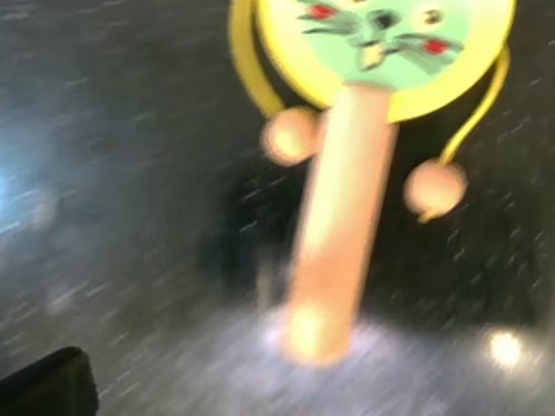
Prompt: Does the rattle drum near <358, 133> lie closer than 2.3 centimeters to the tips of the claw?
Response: no

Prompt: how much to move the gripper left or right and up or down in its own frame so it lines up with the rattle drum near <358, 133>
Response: 0.1 centimeters right, 3.6 centimeters up

